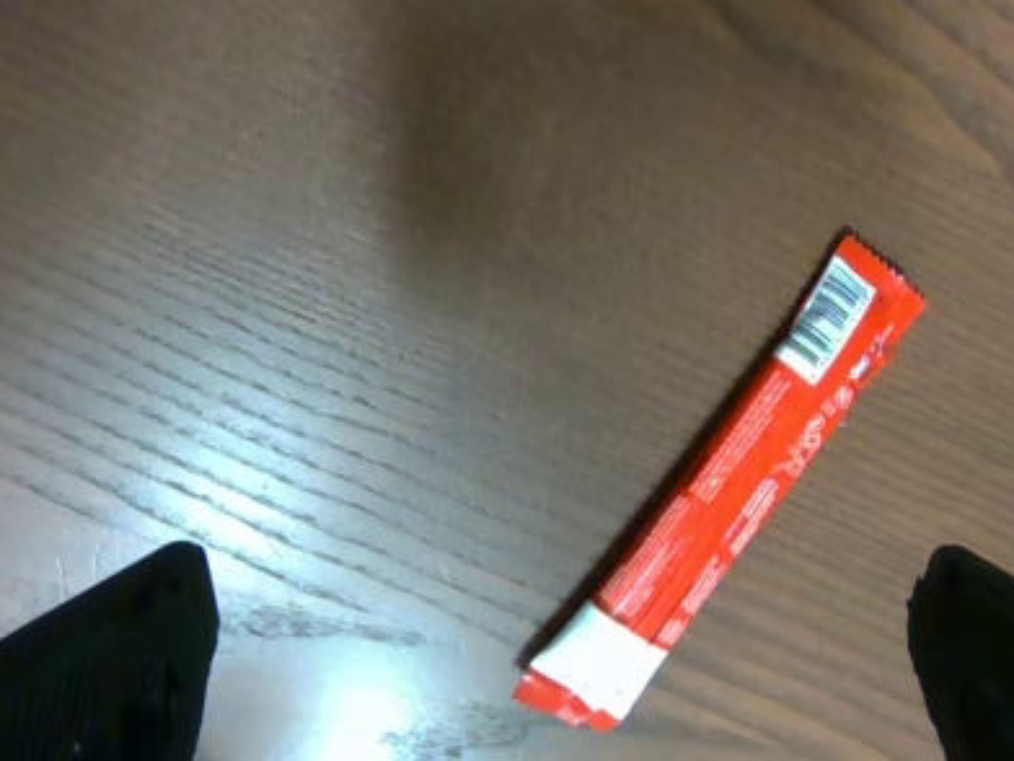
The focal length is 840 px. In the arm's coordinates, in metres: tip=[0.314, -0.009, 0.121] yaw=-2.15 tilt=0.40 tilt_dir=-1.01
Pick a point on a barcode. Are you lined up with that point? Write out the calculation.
Barcode: pixel (841, 298)
Spot straight below the gripper: (466, 378)
Gap right in the image ≈ 0.101 m
Gap up in the image ≈ 0.022 m
Image right, in the arm's axes = (cos(yaw), sin(yaw)) = (cos(-2.15), sin(-2.15)) = (-0.547, -0.837)
Image up, in the arm's axes = (-sin(yaw), cos(yaw)) = (0.837, -0.547)
Move = gap right · image right + gap up · image up = 0.101 · (-0.547, -0.837) + 0.022 · (0.837, -0.547) = (-0.037, -0.097) m
Target = tip + move = (0.314, -0.009) + (-0.037, -0.097) = (0.277, -0.106) m
Distance to move = √((-0.037)² + (-0.097)²) = 0.104 m
Lined up (within 0.02 m)? 0.104 ≥ 0.02, so no
